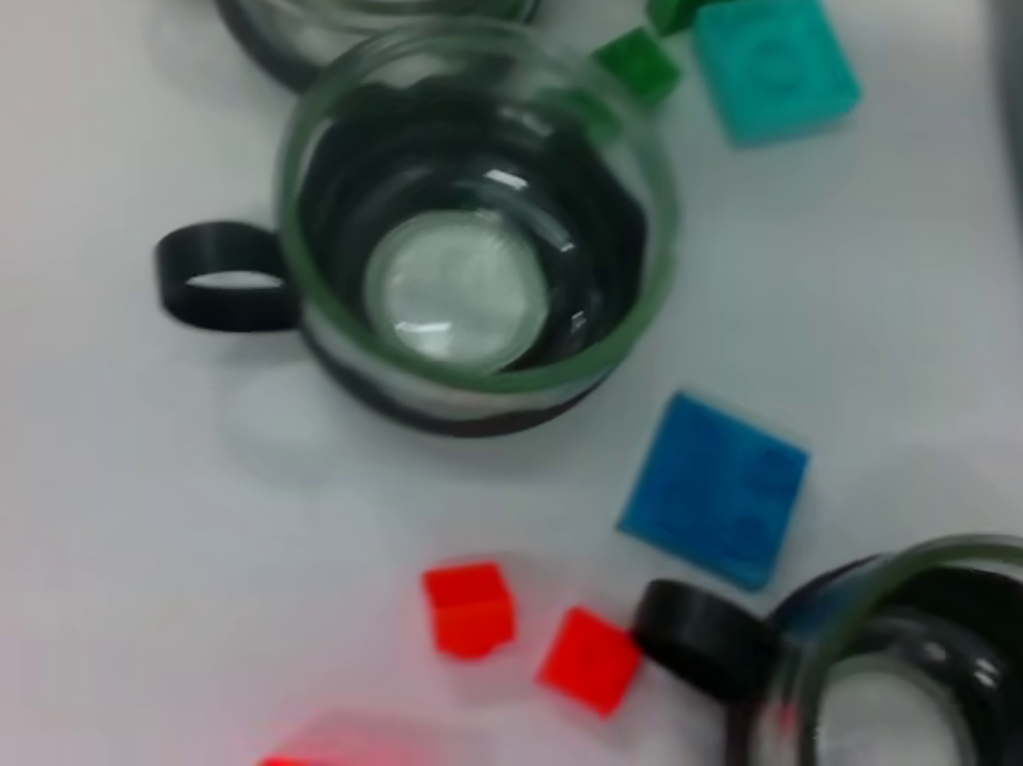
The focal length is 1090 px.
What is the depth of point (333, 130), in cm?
21.0
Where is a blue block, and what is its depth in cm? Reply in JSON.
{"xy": [716, 488], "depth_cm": 22.9}
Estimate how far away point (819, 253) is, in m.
0.260
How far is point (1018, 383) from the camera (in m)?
0.255
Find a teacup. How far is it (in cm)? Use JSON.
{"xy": [474, 224], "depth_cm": 24.6}
